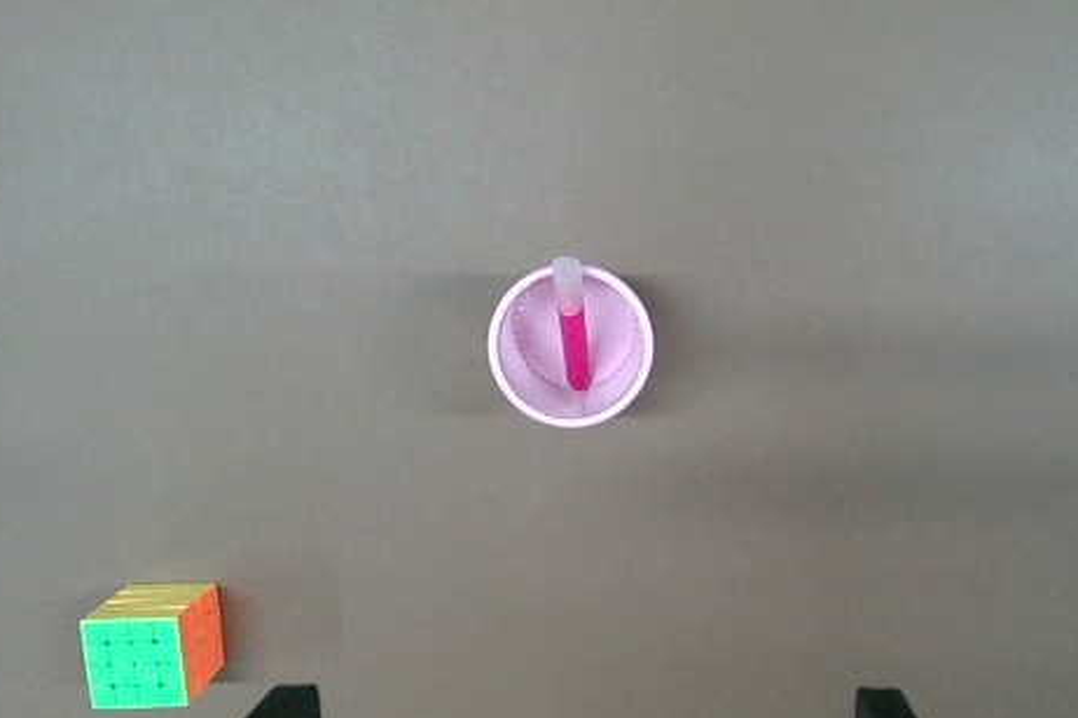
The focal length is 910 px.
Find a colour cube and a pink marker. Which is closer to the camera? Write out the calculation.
Colour cube: at (153, 641), depth ≈ 55.3 cm
Pink marker: at (569, 267), depth ≈ 47.3 cm
Comparison: 47.3 < 55.3
Closer: pink marker
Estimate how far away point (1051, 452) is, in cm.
62.1
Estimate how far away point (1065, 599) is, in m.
0.641
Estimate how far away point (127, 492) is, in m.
0.595
